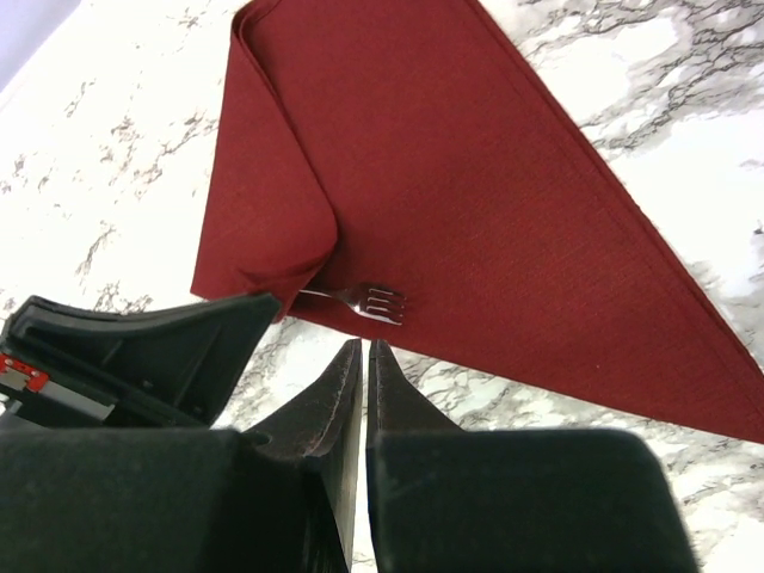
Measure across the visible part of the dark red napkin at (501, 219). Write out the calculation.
Actual span ≈ 19.7 cm
Edge pixels: (462, 364), (539, 80)
Span in the image = √((539 − 462)² + (364 − 80)²) = 294 px
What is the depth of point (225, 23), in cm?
42.2
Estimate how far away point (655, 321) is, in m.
0.28
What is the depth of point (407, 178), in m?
0.35
